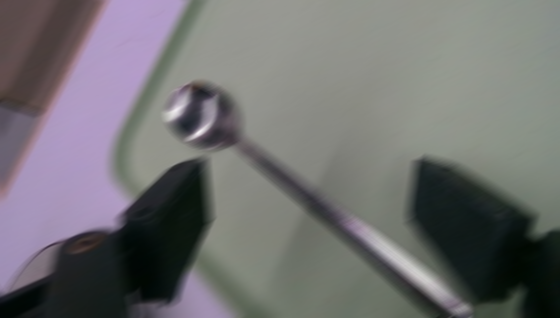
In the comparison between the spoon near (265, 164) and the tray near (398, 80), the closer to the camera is the tray.
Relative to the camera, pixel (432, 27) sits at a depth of 0.13 metres.
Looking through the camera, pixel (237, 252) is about 0.15 metres away.
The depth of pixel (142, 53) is 0.27 metres.
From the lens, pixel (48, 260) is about 0.20 metres away.
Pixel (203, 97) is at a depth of 0.18 metres.
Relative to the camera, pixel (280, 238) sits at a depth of 0.14 metres.
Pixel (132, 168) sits 0.22 metres from the camera.
